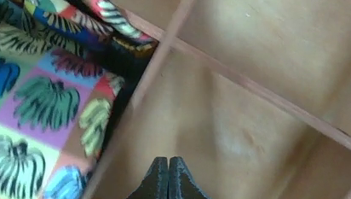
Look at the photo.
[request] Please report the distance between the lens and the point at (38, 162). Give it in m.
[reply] 0.093
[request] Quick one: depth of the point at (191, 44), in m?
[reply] 0.154
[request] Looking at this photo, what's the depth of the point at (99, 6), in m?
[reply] 0.108
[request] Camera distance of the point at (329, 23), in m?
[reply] 0.155
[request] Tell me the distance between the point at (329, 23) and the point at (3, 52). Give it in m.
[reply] 0.125
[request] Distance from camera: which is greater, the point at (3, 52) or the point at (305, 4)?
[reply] point at (305, 4)
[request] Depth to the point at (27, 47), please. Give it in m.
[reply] 0.110
